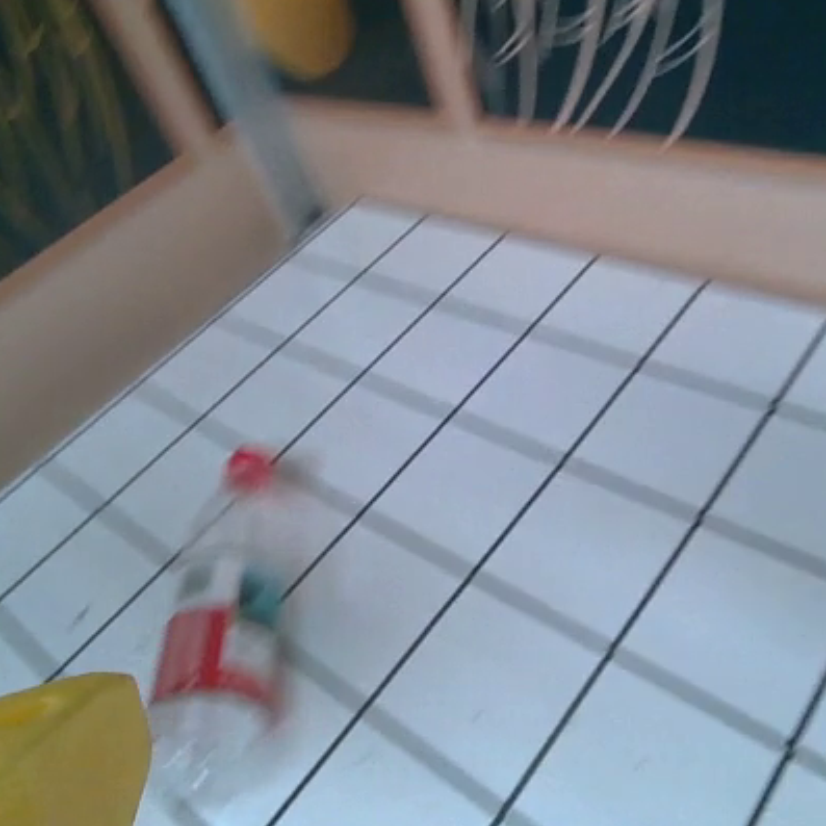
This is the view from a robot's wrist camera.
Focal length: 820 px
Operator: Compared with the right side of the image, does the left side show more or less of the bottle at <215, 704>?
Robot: More.
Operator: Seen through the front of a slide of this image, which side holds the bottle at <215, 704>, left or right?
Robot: Left.
